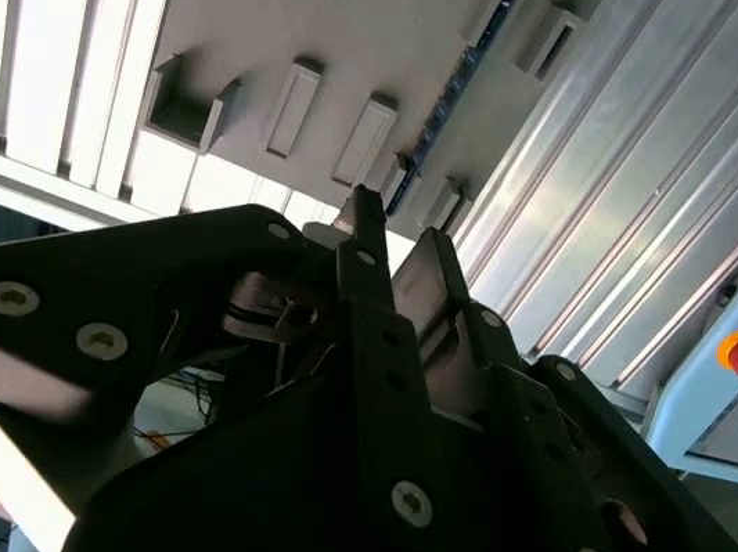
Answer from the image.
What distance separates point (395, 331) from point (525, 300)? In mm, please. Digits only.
323

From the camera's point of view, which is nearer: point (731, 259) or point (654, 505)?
point (654, 505)

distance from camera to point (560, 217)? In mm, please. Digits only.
368

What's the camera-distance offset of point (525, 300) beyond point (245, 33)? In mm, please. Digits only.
104

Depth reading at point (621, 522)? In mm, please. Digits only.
100

